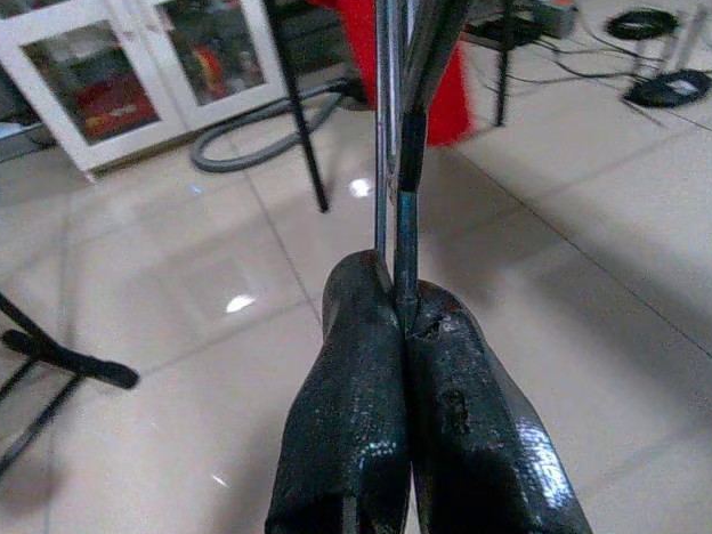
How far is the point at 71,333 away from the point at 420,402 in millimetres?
1159

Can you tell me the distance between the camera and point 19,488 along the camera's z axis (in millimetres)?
806

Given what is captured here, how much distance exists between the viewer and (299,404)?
0.204ft

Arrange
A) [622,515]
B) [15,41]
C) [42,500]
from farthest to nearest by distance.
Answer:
[15,41], [42,500], [622,515]

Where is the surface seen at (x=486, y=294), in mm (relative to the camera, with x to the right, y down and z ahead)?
(251, 54, 885)

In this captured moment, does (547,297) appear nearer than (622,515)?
No

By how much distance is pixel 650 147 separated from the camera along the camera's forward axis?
3.517 feet

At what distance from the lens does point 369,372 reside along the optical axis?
62mm

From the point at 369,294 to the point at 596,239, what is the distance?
97.6 cm

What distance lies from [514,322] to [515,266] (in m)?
0.129

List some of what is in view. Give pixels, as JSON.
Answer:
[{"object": "thin dark metal hanger", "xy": [396, 131]}]

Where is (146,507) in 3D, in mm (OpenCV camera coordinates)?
(-338, 388, 744)

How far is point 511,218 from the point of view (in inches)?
39.43

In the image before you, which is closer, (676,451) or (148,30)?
(676,451)

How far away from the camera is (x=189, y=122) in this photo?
1.430 meters

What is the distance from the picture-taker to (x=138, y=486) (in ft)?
2.515

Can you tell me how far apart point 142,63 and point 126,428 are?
985 millimetres

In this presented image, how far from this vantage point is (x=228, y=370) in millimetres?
880
